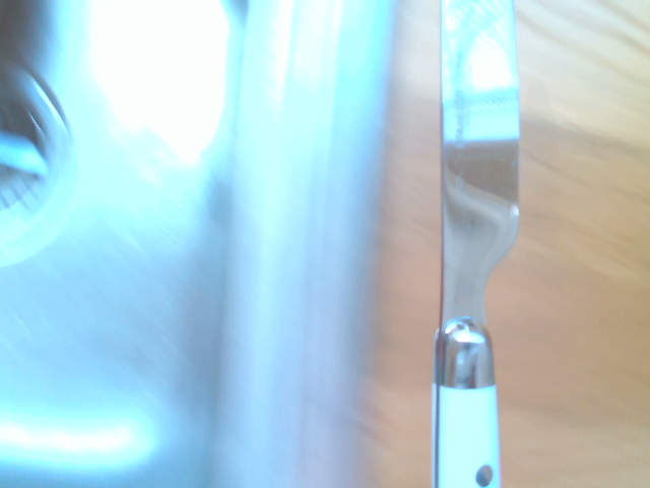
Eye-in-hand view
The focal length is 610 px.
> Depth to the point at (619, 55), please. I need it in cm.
roughly 32.8 centimetres
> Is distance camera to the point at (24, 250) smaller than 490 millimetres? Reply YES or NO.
YES
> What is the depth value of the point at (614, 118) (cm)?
roughly 32.7 centimetres
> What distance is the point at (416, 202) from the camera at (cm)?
roughly 32.3 centimetres
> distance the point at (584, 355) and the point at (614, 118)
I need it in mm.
roughly 125 millimetres
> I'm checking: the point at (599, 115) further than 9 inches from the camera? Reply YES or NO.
YES
